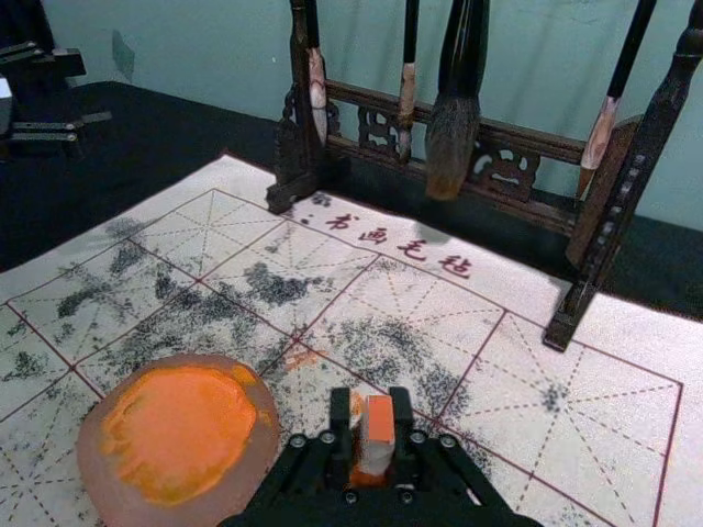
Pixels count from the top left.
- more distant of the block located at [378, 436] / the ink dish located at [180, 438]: the ink dish
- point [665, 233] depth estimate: 34 cm
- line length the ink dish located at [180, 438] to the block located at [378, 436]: 12 cm
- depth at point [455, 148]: 26 cm
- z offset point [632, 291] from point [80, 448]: 8 cm
